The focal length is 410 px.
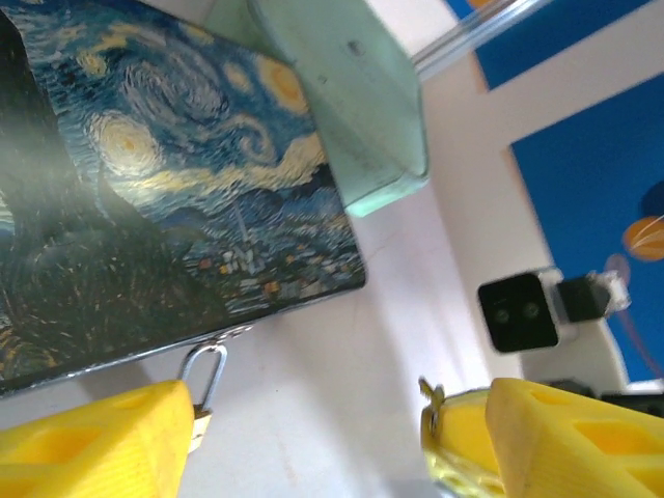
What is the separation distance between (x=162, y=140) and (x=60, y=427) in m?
0.15

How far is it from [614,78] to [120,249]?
2.468ft

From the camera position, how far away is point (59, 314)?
13.6 cm

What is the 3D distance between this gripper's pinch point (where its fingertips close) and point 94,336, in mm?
98

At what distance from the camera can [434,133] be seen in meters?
0.80

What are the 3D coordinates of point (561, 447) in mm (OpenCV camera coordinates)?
(37, 32, 65)

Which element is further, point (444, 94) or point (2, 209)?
point (444, 94)

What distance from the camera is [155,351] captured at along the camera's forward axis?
6.23 inches

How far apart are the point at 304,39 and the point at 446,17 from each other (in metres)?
0.53

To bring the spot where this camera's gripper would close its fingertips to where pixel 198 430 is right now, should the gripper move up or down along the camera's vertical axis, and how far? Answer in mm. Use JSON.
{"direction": "down", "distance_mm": 66}

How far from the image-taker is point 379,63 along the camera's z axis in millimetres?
455

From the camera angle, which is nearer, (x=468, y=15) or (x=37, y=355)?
(x=37, y=355)

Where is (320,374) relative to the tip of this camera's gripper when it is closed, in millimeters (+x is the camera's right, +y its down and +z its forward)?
(-12, 71, 250)

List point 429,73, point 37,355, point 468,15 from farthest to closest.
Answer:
point 429,73 → point 468,15 → point 37,355

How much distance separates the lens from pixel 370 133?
14.83 inches

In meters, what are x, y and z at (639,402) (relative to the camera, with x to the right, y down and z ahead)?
(0.134, 0.067, 0.176)

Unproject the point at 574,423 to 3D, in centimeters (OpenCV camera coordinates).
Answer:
(4.1, 3.0, 6.9)

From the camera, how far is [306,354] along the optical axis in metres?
0.34

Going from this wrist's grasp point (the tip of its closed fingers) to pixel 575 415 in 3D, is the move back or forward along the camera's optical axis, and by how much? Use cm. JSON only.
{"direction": "back", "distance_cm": 2.2}

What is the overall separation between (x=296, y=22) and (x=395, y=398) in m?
0.36

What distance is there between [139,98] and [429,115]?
711 millimetres

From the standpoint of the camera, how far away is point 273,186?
24.4 cm

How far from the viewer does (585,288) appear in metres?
0.20

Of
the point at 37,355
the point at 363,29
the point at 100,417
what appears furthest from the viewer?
the point at 363,29

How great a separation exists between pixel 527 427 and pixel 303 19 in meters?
0.36

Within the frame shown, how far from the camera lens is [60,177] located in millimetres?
151

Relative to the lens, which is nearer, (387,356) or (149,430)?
(149,430)
